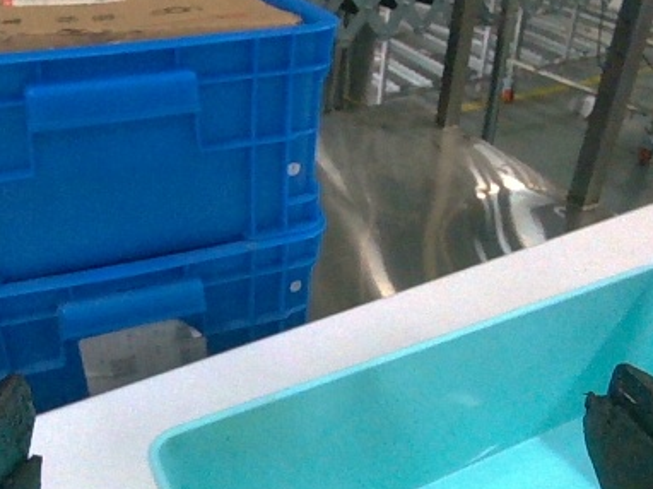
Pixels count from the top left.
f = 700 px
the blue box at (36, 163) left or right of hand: left
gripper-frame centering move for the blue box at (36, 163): left: 15 cm / down: 12 cm
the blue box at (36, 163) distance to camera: 44 cm
